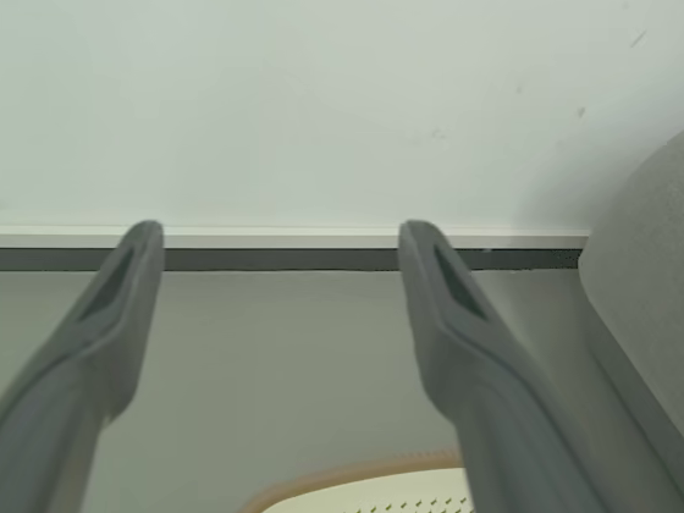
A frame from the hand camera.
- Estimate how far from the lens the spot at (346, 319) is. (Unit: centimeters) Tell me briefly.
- 74.0 cm or so.
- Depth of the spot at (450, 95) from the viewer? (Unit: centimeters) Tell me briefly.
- Somewhere near 65.5 cm.
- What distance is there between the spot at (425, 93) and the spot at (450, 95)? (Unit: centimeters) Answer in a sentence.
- My estimate is 2.9 cm.
